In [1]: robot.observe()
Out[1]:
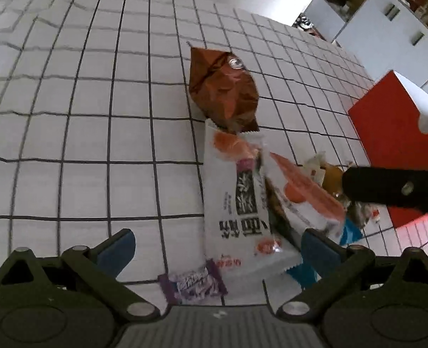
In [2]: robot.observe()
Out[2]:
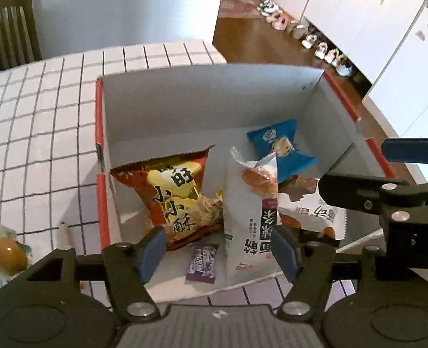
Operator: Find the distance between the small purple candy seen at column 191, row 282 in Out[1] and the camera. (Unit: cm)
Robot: 17.2 cm
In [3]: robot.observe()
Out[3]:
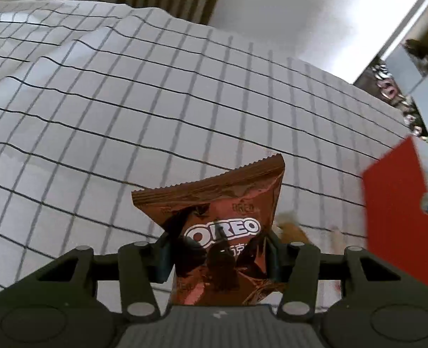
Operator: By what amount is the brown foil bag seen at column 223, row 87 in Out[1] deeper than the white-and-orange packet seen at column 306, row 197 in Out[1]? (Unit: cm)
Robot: 4.4 cm
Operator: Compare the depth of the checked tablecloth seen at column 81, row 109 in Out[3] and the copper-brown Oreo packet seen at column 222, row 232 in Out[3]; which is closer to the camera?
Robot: The copper-brown Oreo packet
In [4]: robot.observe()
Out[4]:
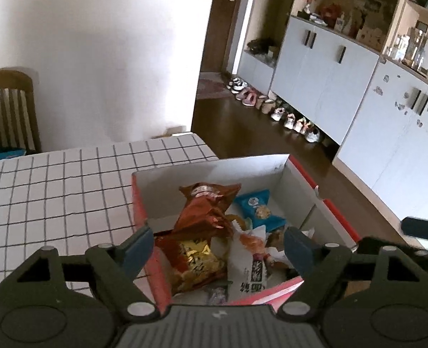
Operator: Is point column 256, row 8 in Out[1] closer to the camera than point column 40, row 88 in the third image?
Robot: No
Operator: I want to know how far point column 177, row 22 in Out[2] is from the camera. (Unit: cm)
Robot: 102.9 cm
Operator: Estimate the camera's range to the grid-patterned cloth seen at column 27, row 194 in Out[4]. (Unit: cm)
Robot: 40.8 cm
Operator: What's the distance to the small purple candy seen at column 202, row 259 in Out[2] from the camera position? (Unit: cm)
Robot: 25.3 cm
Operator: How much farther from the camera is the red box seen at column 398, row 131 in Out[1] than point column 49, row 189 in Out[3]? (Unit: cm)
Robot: 6.6 cm
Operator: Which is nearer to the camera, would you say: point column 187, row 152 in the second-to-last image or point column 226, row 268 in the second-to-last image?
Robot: Point column 226, row 268 in the second-to-last image
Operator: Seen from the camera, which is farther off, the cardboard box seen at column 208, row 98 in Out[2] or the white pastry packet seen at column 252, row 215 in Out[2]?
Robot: The cardboard box
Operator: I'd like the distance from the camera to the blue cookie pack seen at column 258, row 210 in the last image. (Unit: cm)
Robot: 44.3 cm
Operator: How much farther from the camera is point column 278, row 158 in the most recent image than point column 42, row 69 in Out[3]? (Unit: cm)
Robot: 17.4 cm
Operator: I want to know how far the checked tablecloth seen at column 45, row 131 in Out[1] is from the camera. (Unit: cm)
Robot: 18.5 cm
